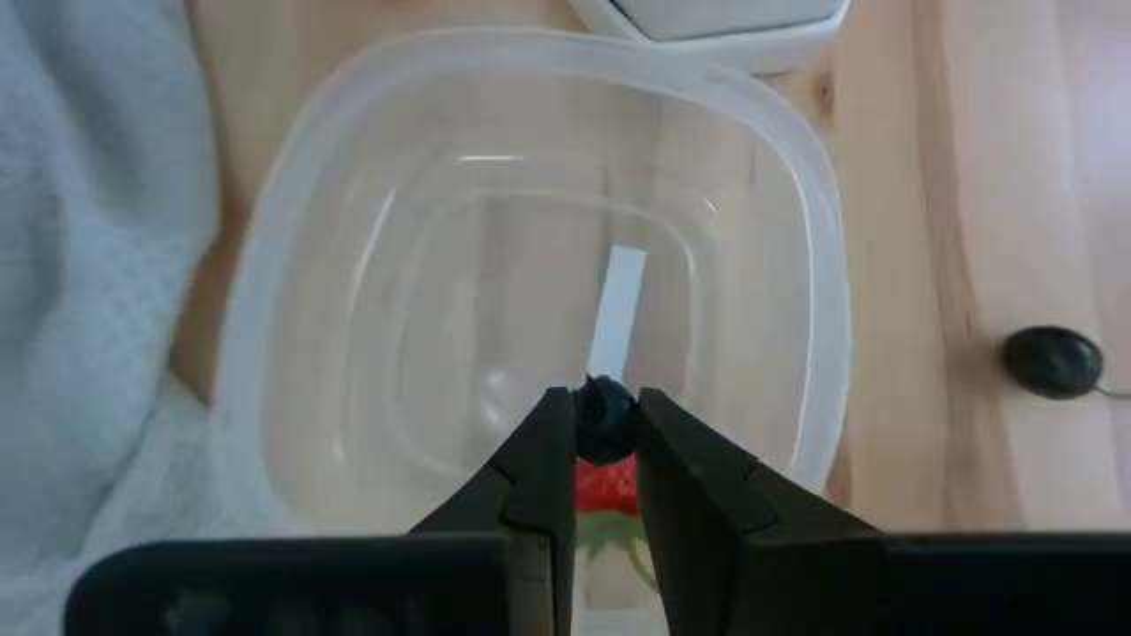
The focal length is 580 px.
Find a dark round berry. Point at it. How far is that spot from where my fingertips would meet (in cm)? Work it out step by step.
Where the fingertips would meet: at (617, 415), depth ≈ 10.9 cm
Dark round berry: at (1050, 359), depth ≈ 18.3 cm
Ahead = object depth - fingertip depth = 18.3 - 10.9 = 7.4 cm
Right of the fingertips ≈ 14.7 cm
Down from the fingertips ≈ -0.5 cm
Distance = √(ahead² + right² + down²) = √(7.4² + 14.7² + (-0.5)²) = 16.5 cm
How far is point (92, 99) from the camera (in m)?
0.20
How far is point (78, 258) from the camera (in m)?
0.18
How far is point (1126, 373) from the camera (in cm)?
19.8
